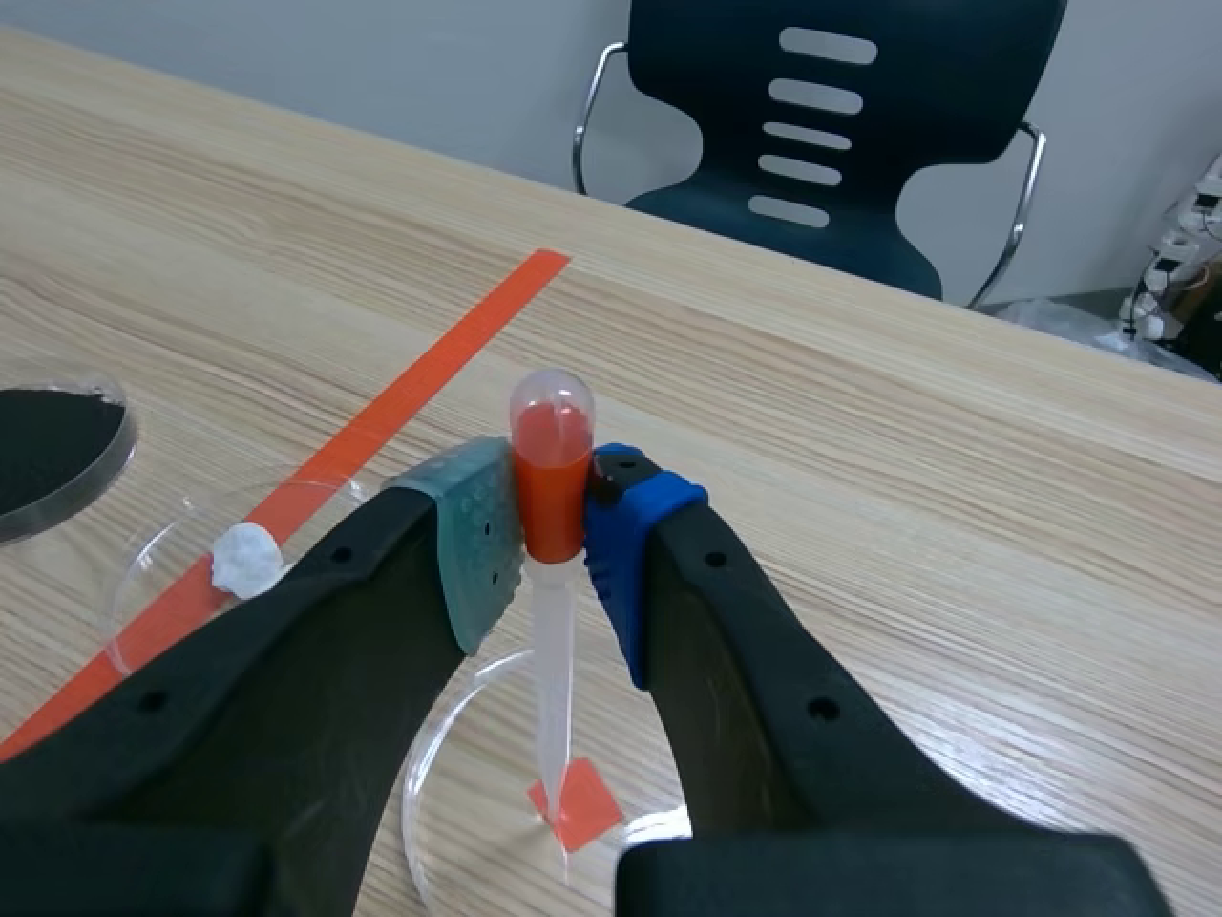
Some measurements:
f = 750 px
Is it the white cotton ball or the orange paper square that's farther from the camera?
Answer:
white cotton ball
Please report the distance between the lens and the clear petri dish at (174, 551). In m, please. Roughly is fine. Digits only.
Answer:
0.26
